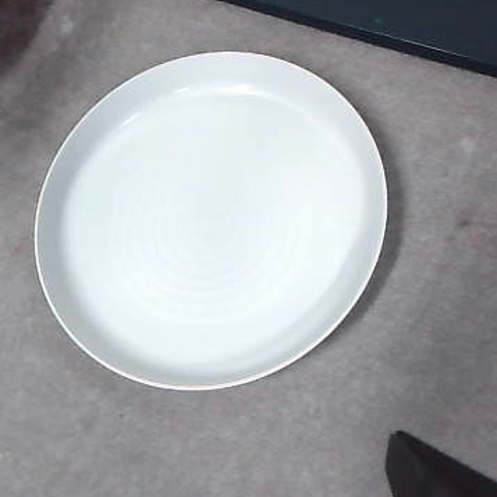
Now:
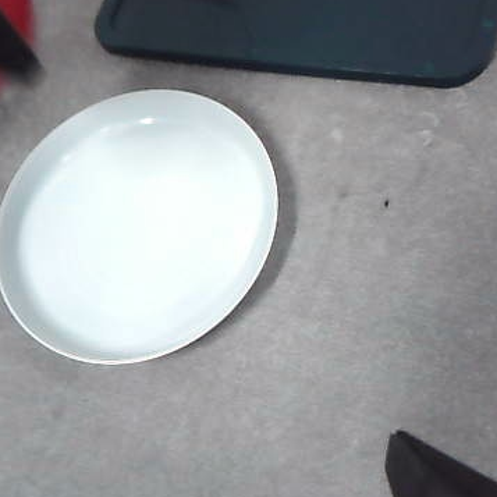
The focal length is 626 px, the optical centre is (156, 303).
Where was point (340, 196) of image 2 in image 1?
[459, 224]
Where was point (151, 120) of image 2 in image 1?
[237, 88]
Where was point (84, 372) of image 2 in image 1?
[122, 383]
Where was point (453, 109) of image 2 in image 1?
out of view
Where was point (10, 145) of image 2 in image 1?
[64, 90]
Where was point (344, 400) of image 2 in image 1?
hidden
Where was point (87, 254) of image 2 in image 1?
[141, 242]
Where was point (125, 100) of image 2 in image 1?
[211, 60]
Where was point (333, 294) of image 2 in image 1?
[433, 345]
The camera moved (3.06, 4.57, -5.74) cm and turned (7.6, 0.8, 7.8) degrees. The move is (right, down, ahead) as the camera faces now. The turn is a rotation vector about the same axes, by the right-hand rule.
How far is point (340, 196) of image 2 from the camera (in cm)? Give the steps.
In image 1: (459, 224)
Lens distortion: small
With the camera's turn undone = (459, 224) rotated by (-7.6, -0.8, -7.8) degrees = (437, 268)
Parallax in x = 437 - 340 = 97 px
Pixels from centre = 437 - 156 = 281 px
Depth = (focal length × move right - pixels from centre × move ahead) / parallax = (626 × 3.06 - 281 × (-5.74)) / 97 = (1915.56 - (-1612.94)) / 97 = 3528.5 / 97 = 36.4 cm
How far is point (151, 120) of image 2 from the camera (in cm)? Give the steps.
In image 1: (237, 88)
Lens distortion: small
With the camera's turn undone = (237, 88) rotated by (-7.6, -0.8, -7.8) degrees = (202, 169)
Parallax in x = 202 - 151 = 51 px
Pixels from centre = 202 - 156 = 46 px
Depth = (focal length × move right - pixels from centre × move ahead) / parallax = (626 × 3.06 - 46 × (-5.74)) / 51 = (1915.56 - (-264.04)) / 51 = 2179.6 / 51 = 42.7 cm
